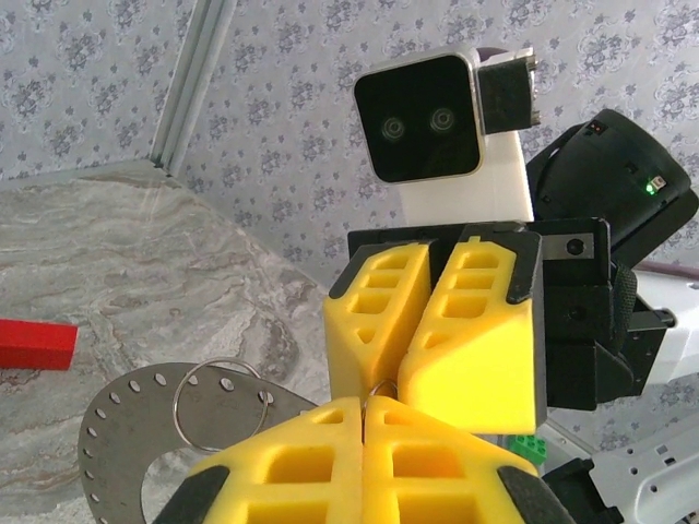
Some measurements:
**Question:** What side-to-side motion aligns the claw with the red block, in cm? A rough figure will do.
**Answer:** 28 cm to the left.

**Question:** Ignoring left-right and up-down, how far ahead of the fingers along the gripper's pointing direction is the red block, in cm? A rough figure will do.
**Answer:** 22 cm.

